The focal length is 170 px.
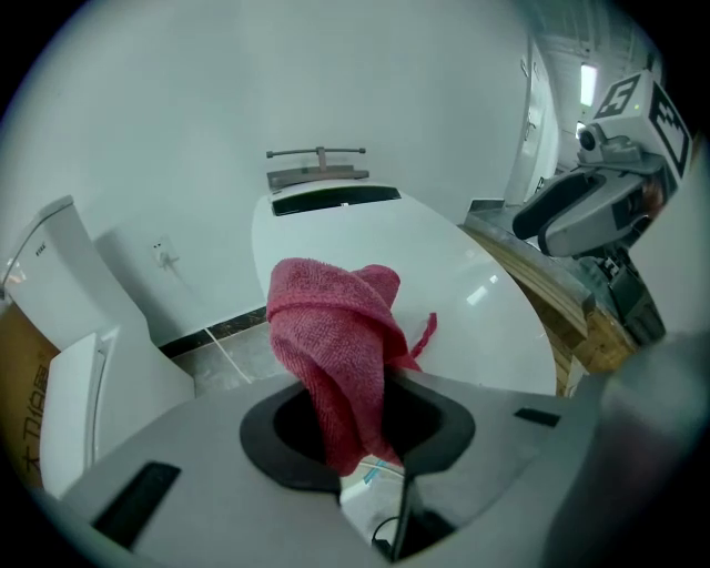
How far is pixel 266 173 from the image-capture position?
40.5cm

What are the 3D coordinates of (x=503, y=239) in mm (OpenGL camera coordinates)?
(1044, 307, -911)

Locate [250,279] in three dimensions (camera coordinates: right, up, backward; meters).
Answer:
(-0.382, 0.016, -0.570)

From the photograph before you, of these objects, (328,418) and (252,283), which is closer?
(328,418)

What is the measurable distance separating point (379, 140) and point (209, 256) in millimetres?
722

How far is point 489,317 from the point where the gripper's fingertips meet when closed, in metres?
0.179

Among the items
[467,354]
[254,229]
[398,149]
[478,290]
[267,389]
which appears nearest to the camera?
[267,389]

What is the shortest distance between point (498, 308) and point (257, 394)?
27.3 cm

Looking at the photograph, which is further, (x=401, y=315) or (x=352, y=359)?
(x=401, y=315)

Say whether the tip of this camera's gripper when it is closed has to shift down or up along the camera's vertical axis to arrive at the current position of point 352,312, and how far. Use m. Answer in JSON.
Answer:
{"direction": "up", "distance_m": 0.039}

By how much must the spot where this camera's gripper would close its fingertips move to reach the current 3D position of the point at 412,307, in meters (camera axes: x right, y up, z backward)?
(0.058, 0.026, -0.068)

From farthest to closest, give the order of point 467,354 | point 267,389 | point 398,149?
point 398,149
point 467,354
point 267,389

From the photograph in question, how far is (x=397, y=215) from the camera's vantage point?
322mm

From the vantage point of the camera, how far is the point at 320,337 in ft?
0.243

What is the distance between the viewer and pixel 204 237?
40.5cm

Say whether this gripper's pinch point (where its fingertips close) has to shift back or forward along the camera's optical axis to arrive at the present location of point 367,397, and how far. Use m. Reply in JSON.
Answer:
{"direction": "back", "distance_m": 0.037}

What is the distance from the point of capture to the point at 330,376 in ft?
0.241

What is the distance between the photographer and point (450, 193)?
871 mm

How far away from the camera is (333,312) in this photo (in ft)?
0.262

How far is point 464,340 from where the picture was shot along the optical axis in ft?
0.506

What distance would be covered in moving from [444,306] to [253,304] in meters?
0.694

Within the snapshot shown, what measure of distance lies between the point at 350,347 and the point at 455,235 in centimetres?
33.6

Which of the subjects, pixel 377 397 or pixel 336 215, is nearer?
pixel 377 397

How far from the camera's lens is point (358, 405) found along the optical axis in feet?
0.233

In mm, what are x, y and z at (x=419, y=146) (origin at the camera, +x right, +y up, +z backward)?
(298, 603, -589)

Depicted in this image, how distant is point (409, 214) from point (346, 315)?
32.7 cm

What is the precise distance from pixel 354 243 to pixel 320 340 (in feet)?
0.631
